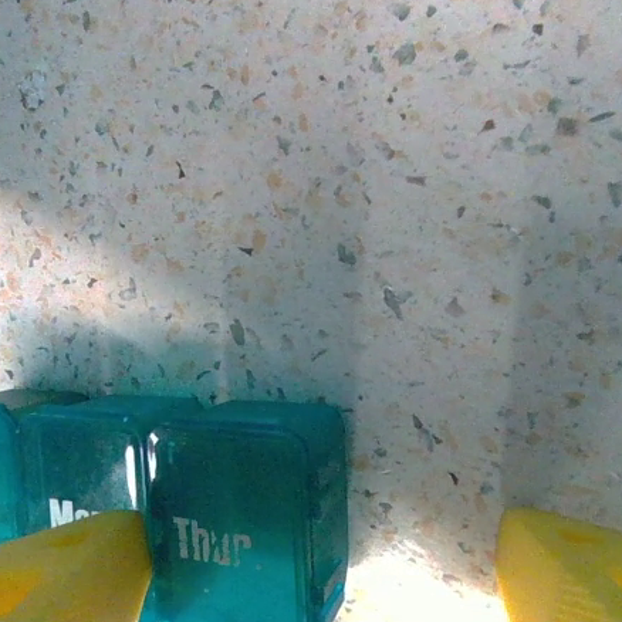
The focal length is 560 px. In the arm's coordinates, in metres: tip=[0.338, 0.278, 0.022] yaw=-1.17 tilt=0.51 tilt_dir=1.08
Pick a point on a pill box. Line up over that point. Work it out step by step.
Pill box: at (240, 531)
Spot straight below the gripper: (321, 537)
Error right in the picture ≈ -0.010 m
Error up in the picture ≈ 0.004 m
Picture right, in the arm's axes = (cos(yaw), sin(yaw)) = (cos(-1.17), sin(-1.17)) = (0.390, -0.921)
Picture up, in the arm's axes = (-sin(yaw), cos(yaw)) = (0.921, 0.390)
Move = error right * picture right + error up * picture up = -0.010 * (0.390, -0.921) + 0.004 * (0.921, 0.390) = (0.000, 0.011) m
New position = tip + move = (0.338, 0.278) + (0.000, 0.011) = (0.338, 0.289) m
Length of the move = sqrt(0.000^2 + 0.011^2) = 0.011 m
Lined up to begin with (within 0.02 m)? 0.011 < 0.02, so yes
